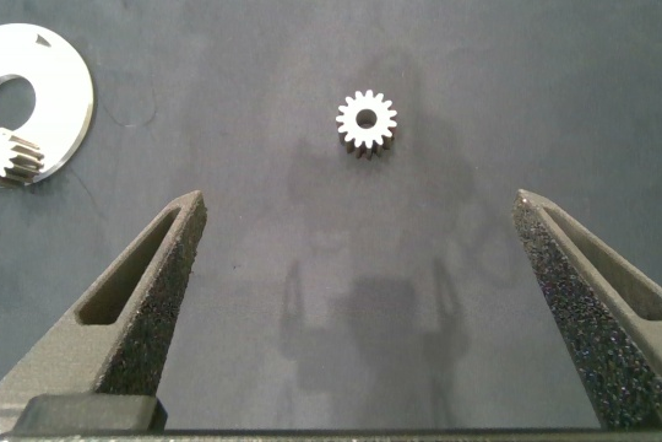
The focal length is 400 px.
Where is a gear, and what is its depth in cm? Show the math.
Position in the image: (367, 118)
Edge pixels: (352, 98), (381, 148)
Span in the image = √((381 - 352)² + (148 - 98)²) = 58 px
Physical span ≈ 4.1 cm
Distance from the camera = focal length · physical span / span in the image = 400 · 4.1 / 58 = 28.3 cm
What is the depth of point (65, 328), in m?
0.07
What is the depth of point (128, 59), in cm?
32.5
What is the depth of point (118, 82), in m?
0.32
